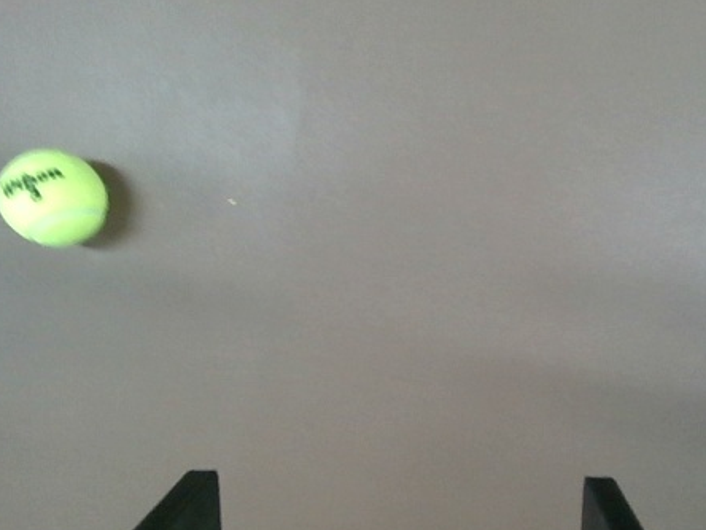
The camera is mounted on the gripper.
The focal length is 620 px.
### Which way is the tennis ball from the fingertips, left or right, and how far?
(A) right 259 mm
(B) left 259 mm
B

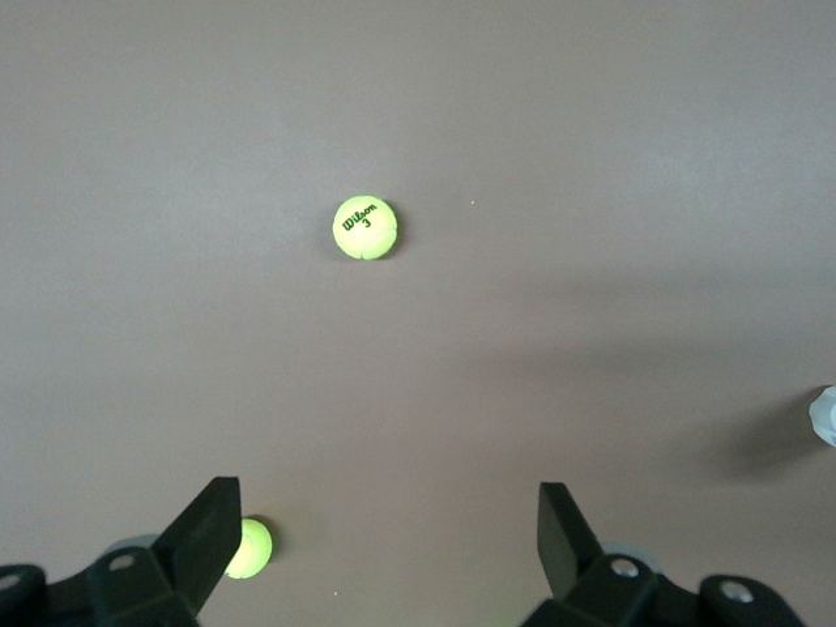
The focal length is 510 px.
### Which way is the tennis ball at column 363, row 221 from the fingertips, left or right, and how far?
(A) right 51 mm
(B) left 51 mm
B

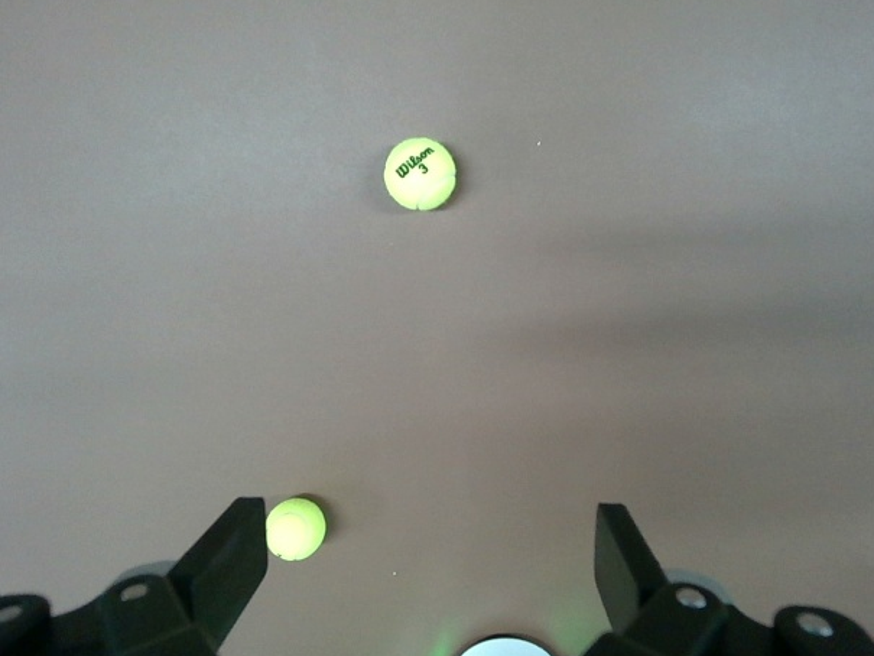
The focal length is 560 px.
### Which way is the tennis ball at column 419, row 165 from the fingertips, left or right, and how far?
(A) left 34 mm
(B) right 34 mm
A

